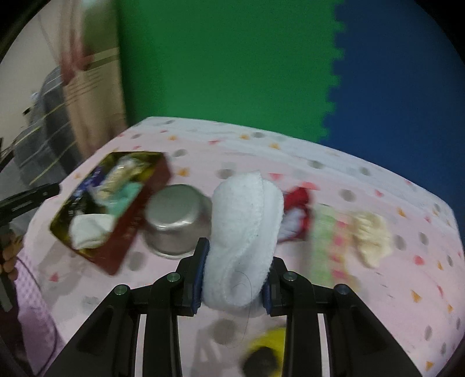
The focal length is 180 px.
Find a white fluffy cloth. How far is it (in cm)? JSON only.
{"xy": [247, 226], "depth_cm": 9.0}
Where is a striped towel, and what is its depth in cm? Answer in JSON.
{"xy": [331, 244], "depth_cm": 20.0}
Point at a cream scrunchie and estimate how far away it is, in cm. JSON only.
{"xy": [372, 235], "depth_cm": 20.4}
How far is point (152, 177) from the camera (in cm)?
28.2
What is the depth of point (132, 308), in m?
0.060
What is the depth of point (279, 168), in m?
0.357
